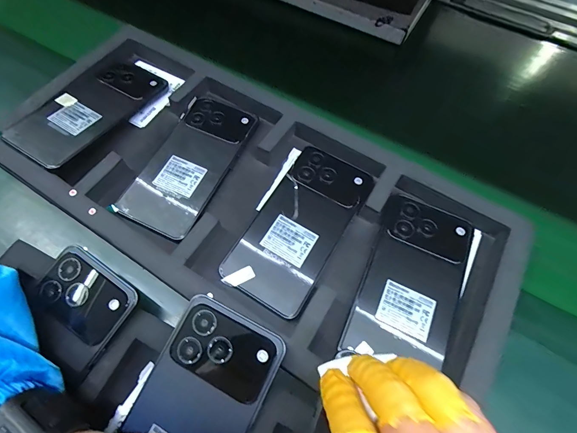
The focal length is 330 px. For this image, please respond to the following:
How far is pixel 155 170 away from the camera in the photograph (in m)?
0.314

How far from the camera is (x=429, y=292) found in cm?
28.7

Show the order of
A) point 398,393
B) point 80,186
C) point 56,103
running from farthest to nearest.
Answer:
point 56,103 > point 80,186 > point 398,393

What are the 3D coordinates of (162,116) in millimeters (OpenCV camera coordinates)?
(-143, -113, 360)

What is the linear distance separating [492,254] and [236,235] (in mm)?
229

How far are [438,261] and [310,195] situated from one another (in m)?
0.125

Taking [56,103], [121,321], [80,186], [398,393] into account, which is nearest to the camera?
[398,393]

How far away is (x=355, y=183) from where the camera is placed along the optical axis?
1.075 feet

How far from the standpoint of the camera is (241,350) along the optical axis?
0.224 metres

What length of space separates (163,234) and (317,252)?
137 millimetres

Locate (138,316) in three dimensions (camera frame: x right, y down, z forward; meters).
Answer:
(-0.114, 0.075, 0.238)

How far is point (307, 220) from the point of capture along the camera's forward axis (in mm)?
305

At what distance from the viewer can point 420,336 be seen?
0.270 m

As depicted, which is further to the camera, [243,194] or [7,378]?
[243,194]

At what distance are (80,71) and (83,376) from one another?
0.309 m

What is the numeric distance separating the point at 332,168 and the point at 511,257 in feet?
0.543

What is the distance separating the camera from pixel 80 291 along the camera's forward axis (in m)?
0.230

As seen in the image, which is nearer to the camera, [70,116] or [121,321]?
[121,321]

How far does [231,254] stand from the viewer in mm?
284

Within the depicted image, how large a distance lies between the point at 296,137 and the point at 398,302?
18.6 cm

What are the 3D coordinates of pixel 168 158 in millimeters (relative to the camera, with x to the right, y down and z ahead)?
(-121, -58, 320)

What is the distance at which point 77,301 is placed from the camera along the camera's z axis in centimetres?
22.7

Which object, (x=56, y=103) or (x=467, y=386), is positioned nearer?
(x=467, y=386)
